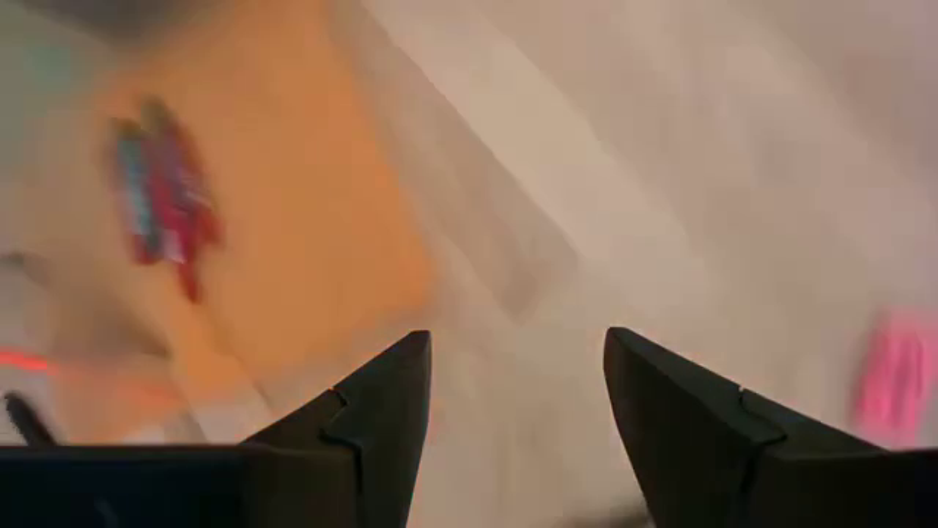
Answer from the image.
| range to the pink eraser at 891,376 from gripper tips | 8 inches |
